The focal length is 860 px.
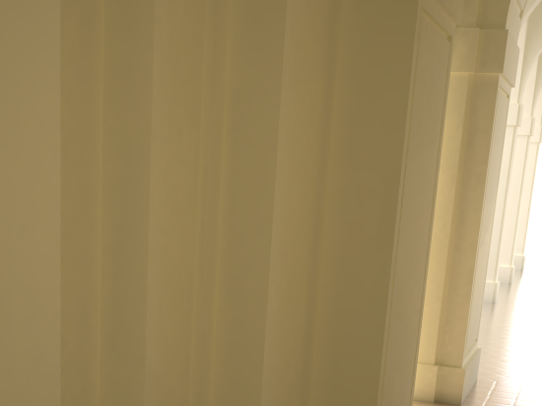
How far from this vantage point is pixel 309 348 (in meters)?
5.55

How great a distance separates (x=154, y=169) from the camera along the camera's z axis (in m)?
4.11

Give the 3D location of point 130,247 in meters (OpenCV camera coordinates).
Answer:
(-0.66, 0.21, 4.13)

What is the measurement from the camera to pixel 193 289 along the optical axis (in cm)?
461

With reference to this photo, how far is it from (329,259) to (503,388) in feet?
19.6

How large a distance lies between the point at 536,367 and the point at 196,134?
903 centimetres

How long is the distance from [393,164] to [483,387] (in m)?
6.06

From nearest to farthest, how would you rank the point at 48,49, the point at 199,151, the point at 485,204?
the point at 48,49 < the point at 199,151 < the point at 485,204

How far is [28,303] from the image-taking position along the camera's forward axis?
3.92m

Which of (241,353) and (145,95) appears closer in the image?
(145,95)

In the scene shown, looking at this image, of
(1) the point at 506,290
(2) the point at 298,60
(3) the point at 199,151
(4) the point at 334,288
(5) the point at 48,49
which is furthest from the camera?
(1) the point at 506,290

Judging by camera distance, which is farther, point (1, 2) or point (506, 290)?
point (506, 290)

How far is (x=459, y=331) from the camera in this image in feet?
32.1

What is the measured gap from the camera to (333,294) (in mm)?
5616

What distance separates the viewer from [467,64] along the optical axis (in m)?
9.64

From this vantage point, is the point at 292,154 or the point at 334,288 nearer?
the point at 292,154

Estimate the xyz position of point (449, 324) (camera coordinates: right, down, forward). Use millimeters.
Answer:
(2030, 1358, 9826)

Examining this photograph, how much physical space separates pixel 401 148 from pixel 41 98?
2.39m

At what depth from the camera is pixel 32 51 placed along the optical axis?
387 cm

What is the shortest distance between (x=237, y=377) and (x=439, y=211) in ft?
17.9

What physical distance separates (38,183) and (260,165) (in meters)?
1.28

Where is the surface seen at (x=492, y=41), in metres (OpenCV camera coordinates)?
(2.27, -1.60, 9.65)

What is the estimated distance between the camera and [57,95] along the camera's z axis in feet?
12.6
